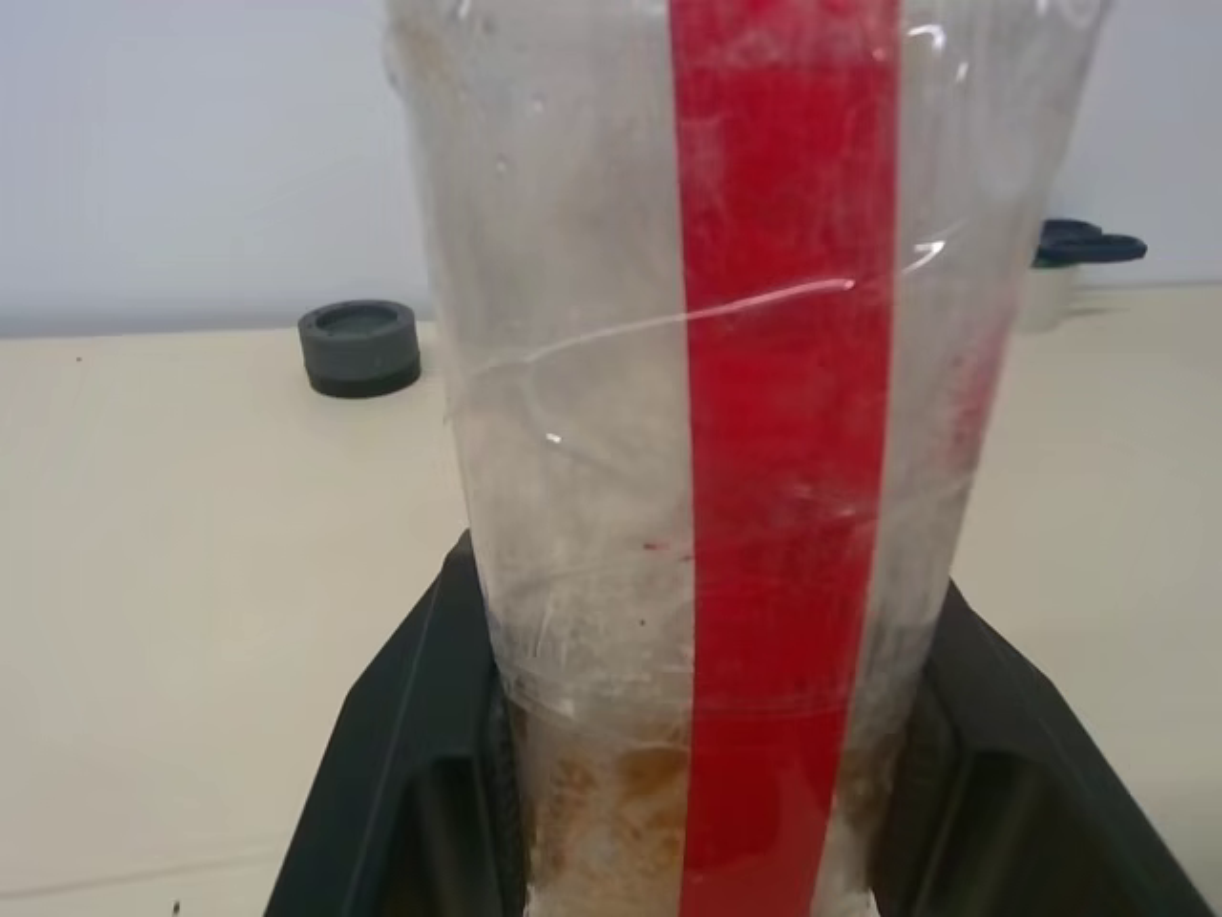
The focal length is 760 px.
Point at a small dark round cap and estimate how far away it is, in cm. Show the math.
Location: (358, 346)
Edges: (303, 357), (417, 341)
Apparent size = sqrt((417 - 303)^2 + (357 - 341)^2) = 115 px
True size: about 6.6 cm
Distance = focal length * true size / apparent size = 760 * 6.6 / 115 = 43.6 cm
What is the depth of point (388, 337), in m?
0.431
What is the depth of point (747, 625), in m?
0.061
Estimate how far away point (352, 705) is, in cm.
6.3
